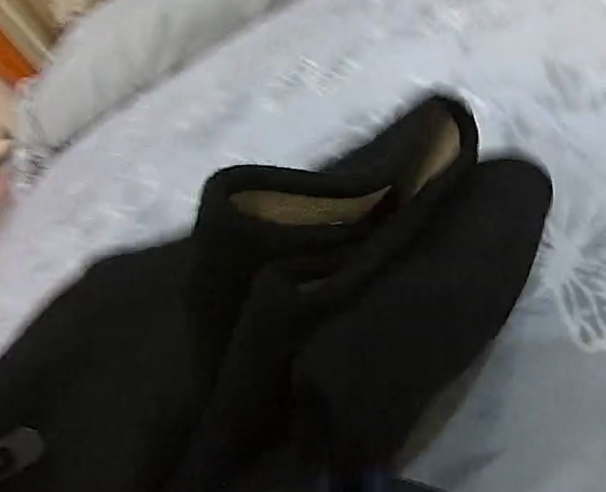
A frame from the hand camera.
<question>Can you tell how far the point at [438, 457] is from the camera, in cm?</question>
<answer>18.7 centimetres</answer>
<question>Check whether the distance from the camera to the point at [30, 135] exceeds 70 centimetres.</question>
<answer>yep</answer>
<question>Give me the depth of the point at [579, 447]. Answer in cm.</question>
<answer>15.7 centimetres</answer>
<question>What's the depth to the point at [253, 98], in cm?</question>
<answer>60.1 centimetres</answer>
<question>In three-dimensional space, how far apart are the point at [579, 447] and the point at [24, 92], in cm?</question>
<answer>148.0 centimetres</answer>
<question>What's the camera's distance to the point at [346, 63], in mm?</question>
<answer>516 millimetres</answer>
